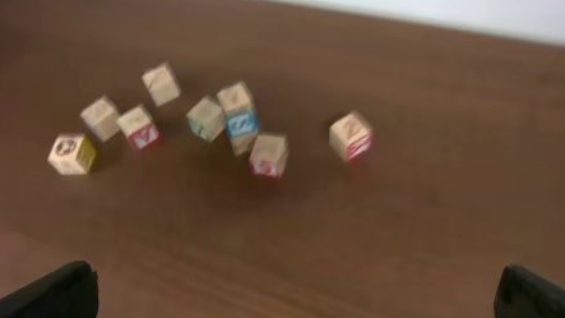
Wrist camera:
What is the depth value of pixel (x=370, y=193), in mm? 420 mm
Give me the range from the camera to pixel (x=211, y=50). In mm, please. 564 mm
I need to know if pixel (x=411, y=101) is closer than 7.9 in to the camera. nope
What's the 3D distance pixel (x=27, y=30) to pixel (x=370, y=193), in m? 0.568 m
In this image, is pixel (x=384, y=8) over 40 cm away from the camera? yep
